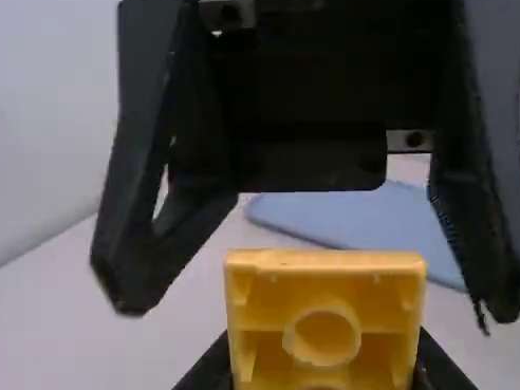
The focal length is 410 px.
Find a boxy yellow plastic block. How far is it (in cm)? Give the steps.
Pixel: (325, 321)
Endpoints: (229, 345), (416, 345)
Apparent size = 416 − 229 = 187 px
Real size ≈ 3.3 cm
Distance = focal length × real size ÷ apparent size = 410 × 3.3 ÷ 187 = 7.2 cm
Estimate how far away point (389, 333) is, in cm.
7.2
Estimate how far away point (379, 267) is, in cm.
6.9
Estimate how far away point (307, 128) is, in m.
0.138
